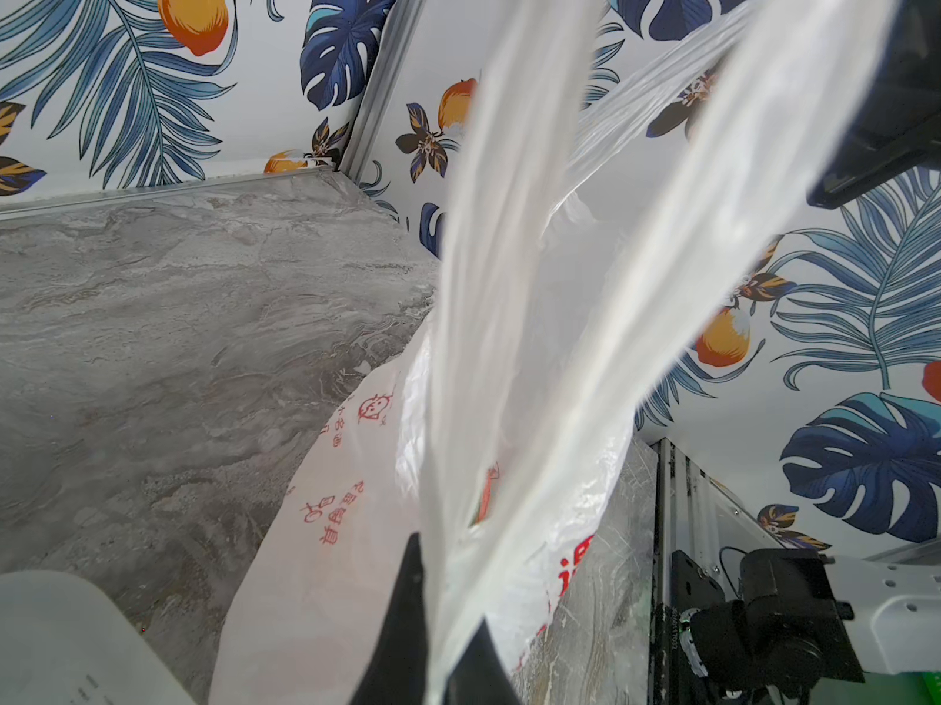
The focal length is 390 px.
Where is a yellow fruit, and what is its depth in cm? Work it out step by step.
Position in the image: (205, 35)
Edges: (166, 27), (227, 27)
Span in pixels = 227 - 166 = 61 px
Physical span ≈ 6.1 cm
Depth = focal length · physical span / span in pixels = 390 · 6.1 / 61 = 39.0 cm
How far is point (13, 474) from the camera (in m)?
0.251
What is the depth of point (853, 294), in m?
0.483
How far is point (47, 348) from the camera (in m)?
0.305
